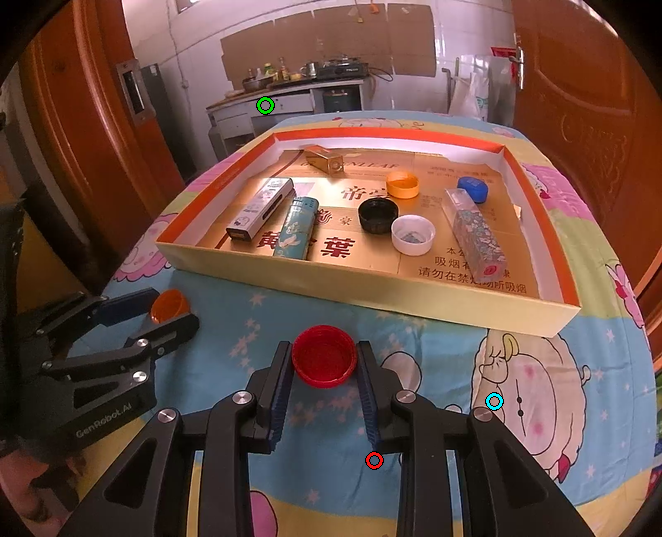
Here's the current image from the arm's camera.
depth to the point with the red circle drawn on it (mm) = 92
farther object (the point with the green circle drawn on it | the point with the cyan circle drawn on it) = point with the green circle drawn on it
